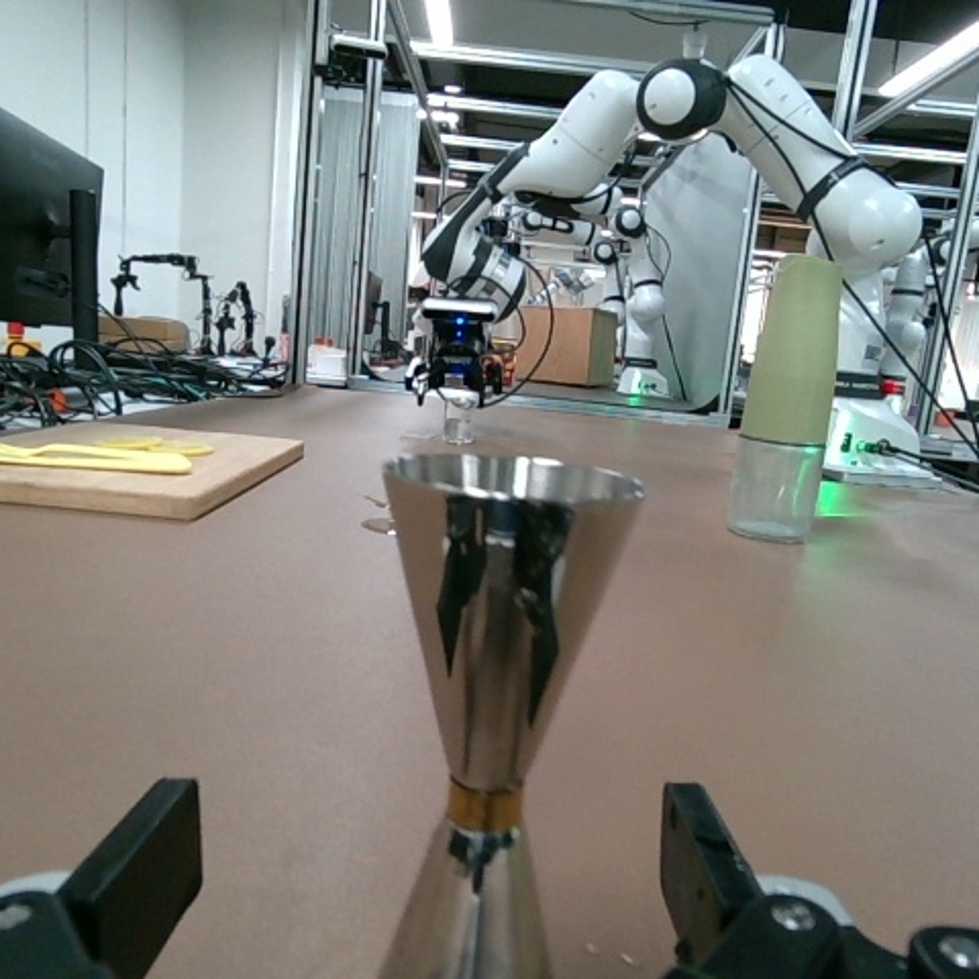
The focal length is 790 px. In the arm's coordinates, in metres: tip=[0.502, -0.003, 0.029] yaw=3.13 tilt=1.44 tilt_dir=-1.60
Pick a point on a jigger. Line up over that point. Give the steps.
Jigger: at (498, 712)
Spot straight below the gripper: (428, 882)
Offset right in the picture ≈ 0.011 m
Offset up in the picture ≈ -0.019 m, after correcting for the viewing angle (in raw pixels, the point is above the landing spot)
Picture right, in the arm's axes = (cos(yaw), sin(yaw)) = (cos(3.13), sin(3.13)) = (-1.000, 0.012)
Picture up, in the arm's axes = (-sin(yaw), cos(yaw)) = (-0.012, -1.000)
Move = offset right · picture right + offset up · picture up = 0.011 · (-1.000, 0.012) + (-0.019) · (-0.012, -1.000) = (-0.011, 0.019) m
Goal = tip + move = (0.502, -0.003) + (-0.011, 0.019) = (0.491, 0.016) m
Distance to move = √((-0.011)² + 0.019²) = 0.022 m
Already lined up (within 0.02 m)? 0.022 ≥ 0.02, so no
